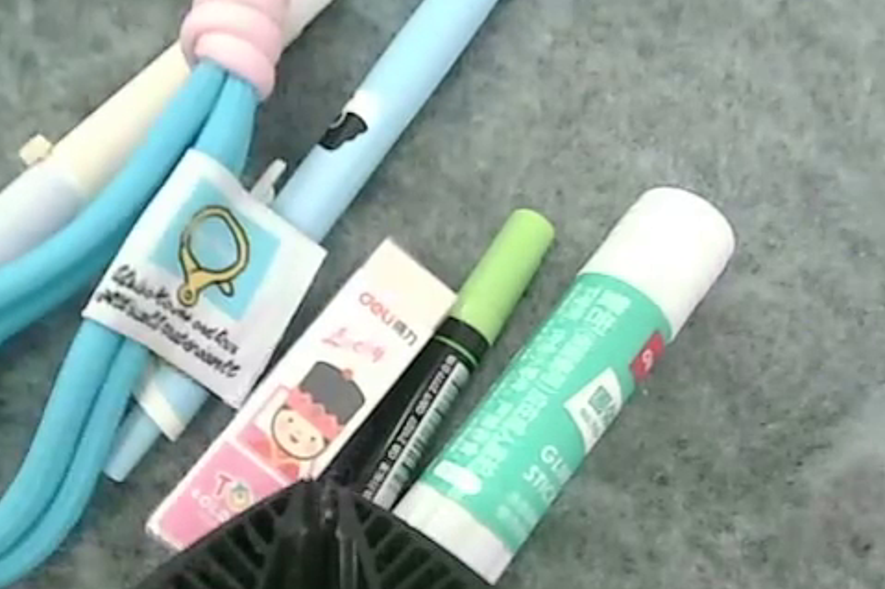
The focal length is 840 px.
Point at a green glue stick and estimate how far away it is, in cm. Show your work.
Position in the image: (564, 388)
Opposite edges: (529, 342), (621, 409)
Apparent size = √((621 - 529)² + (409 - 342)²) = 114 px
Real size ≈ 1.8 cm
Distance = focal length × real size / apparent size = 840 × 1.8 / 114 = 13.3 cm
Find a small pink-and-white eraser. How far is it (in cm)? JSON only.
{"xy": [307, 416], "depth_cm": 12.7}
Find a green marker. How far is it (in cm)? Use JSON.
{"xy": [455, 353], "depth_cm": 14.0}
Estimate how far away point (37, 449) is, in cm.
12.5
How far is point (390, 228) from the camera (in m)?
0.15
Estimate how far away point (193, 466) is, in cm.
13.8
